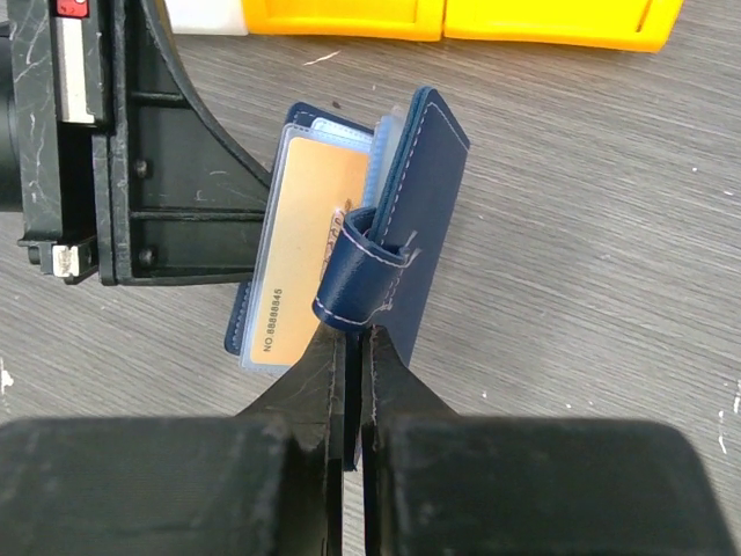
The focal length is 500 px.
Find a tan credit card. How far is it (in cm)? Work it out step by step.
Position in the image: (324, 168)
Opposite edges: (276, 365), (328, 145)
Span in pixels = √((328 - 276)² + (365 - 145)²) = 226 px
Actual span ≈ 8.2 cm
Depth = focal length · actual span / span in pixels = 500 · 8.2 / 226 = 18.1 cm
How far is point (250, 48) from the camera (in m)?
0.337
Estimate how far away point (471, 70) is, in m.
0.312
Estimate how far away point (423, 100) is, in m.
0.124
